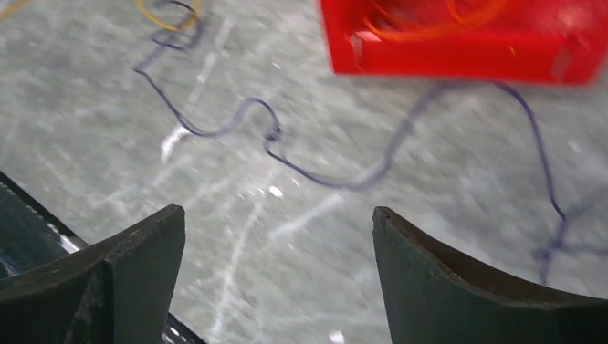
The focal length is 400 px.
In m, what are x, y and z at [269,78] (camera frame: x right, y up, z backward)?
(-0.022, 0.061, -0.254)

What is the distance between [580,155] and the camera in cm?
21.1

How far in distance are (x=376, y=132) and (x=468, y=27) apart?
80mm

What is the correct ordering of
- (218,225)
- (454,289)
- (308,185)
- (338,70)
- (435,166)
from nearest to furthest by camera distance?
1. (454,289)
2. (338,70)
3. (435,166)
4. (308,185)
5. (218,225)

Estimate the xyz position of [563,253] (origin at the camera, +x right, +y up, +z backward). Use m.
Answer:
(0.142, -0.044, -0.220)

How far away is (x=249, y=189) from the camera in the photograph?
0.884ft

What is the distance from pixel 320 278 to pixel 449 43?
0.164 meters

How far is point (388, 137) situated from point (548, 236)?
10.2cm

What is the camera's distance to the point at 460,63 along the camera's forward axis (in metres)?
0.187

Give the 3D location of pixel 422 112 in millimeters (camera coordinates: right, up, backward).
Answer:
(68, 34, -230)

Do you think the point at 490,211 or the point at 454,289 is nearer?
the point at 454,289

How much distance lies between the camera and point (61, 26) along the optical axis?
296 millimetres

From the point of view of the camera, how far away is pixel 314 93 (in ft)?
0.810

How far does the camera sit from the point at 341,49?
19.5cm

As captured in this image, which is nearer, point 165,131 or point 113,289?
point 113,289

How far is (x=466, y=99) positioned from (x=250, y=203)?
15.0 centimetres

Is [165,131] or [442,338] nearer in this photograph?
[442,338]

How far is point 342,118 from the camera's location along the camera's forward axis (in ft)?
0.800

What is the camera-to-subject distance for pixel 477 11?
0.201 metres

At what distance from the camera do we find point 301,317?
273 mm

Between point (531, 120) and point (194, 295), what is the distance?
251mm

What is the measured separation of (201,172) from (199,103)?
4.9 cm

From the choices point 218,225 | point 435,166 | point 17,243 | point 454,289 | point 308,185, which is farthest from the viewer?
point 17,243
